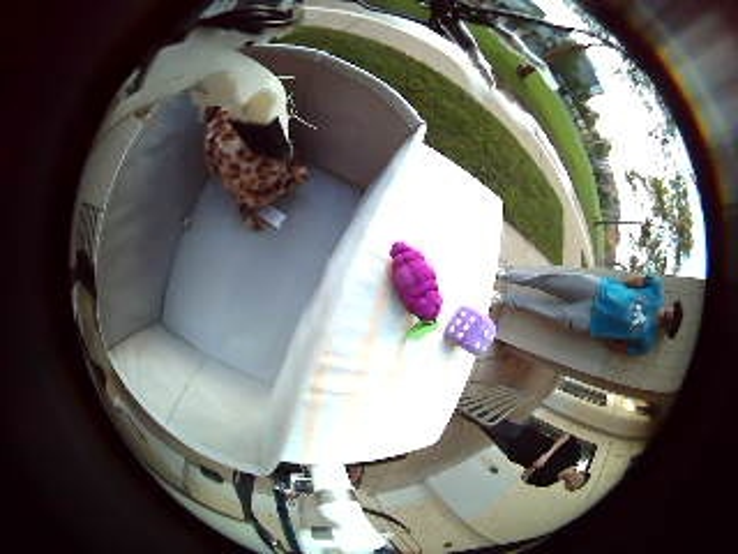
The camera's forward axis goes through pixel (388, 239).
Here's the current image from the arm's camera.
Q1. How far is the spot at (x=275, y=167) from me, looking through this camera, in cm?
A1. Looks like 14 centimetres.

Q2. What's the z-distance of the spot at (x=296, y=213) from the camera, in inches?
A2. Maybe 8 inches.

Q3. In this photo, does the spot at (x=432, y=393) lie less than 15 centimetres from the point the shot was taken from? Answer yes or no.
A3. no

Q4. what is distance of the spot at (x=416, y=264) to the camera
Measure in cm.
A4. It's roughly 23 centimetres from the lens.

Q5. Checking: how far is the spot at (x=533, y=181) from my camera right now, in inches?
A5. Maybe 73 inches.

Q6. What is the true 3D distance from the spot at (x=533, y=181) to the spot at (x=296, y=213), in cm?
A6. Somewhere around 296 centimetres.

